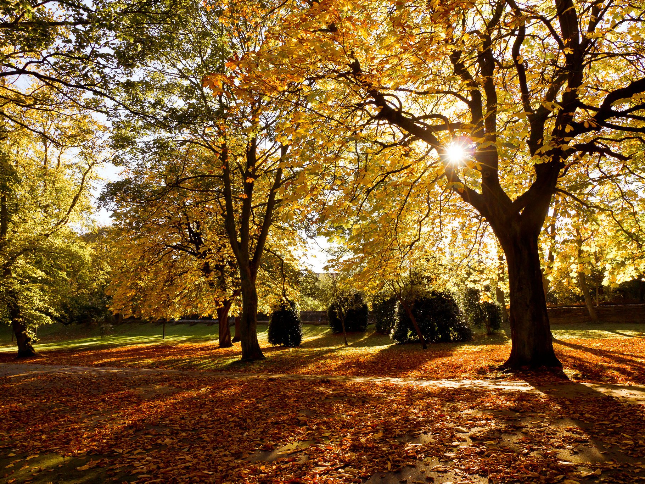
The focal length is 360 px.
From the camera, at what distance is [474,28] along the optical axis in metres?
7.85

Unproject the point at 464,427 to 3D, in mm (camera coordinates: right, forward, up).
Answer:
(1553, 4045, -2035)

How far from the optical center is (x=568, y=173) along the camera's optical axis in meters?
10.2

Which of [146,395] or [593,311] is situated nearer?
[146,395]

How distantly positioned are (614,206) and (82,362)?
67.4ft

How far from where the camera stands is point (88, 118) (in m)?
10.8

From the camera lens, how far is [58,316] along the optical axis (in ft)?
66.4

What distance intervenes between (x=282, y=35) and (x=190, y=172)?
8.12 meters

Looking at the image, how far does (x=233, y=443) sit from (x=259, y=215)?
12823 millimetres

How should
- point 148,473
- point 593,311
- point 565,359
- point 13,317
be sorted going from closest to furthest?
point 148,473 < point 565,359 < point 13,317 < point 593,311

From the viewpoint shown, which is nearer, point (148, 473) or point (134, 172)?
point (148, 473)

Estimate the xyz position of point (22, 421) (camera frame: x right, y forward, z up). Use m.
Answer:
(-4.56, 5.38, -2.72)

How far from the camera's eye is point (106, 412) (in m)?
5.57

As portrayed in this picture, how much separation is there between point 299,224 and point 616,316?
76.8ft

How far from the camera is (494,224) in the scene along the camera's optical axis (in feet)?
27.4

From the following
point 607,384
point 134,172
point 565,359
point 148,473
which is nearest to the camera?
point 148,473

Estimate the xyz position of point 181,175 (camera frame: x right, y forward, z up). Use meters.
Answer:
(-5.15, 13.12, 2.43)

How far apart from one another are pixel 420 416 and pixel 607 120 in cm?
833

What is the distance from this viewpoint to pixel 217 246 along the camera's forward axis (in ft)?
54.9

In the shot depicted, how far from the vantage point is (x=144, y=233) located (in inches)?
603

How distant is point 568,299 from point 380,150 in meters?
33.9

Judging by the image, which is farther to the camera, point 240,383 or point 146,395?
point 240,383

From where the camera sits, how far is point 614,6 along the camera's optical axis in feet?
21.5
